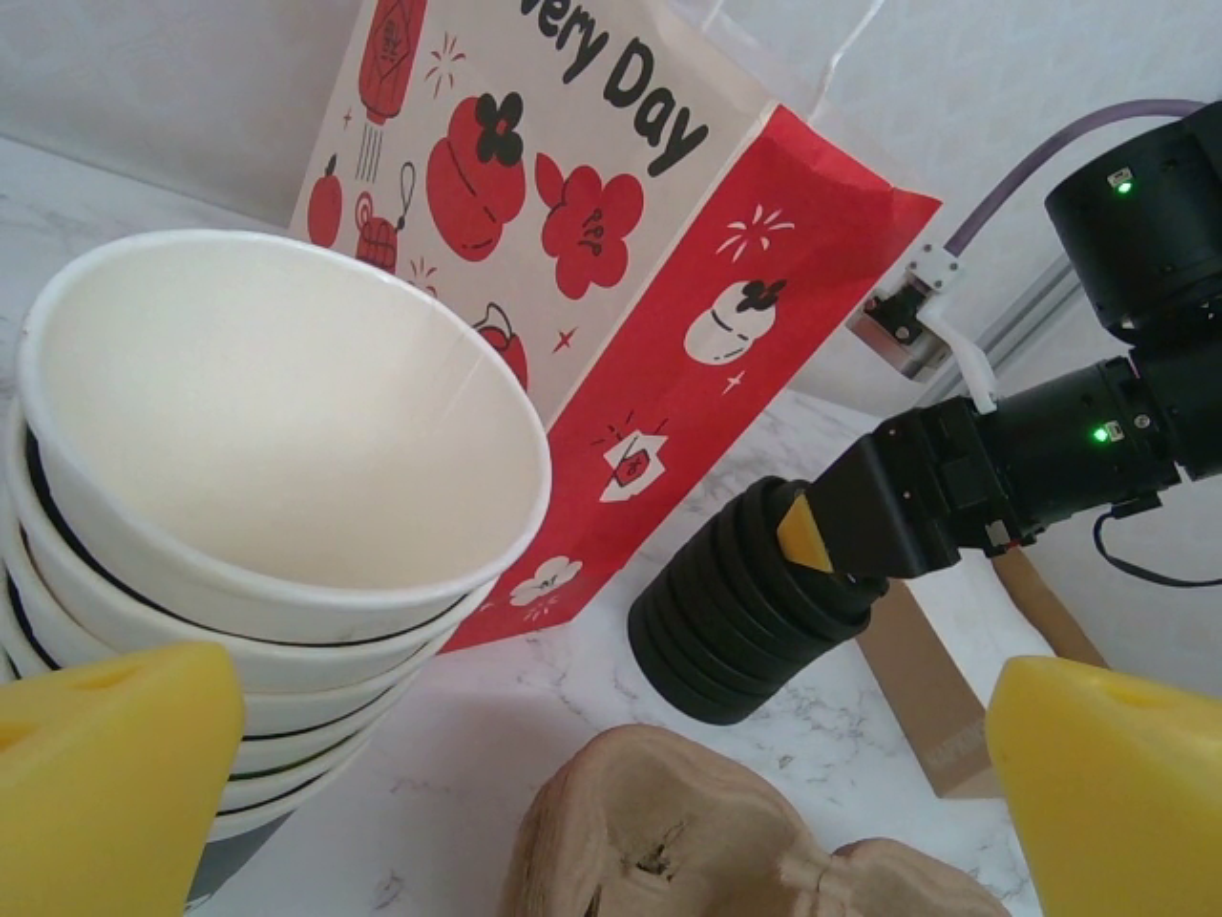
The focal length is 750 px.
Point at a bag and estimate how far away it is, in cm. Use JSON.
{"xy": [566, 167], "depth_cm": 22.9}
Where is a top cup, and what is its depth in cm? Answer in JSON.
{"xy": [287, 444], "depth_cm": 17.7}
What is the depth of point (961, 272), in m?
0.311
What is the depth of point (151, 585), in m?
0.109
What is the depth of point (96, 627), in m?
0.118
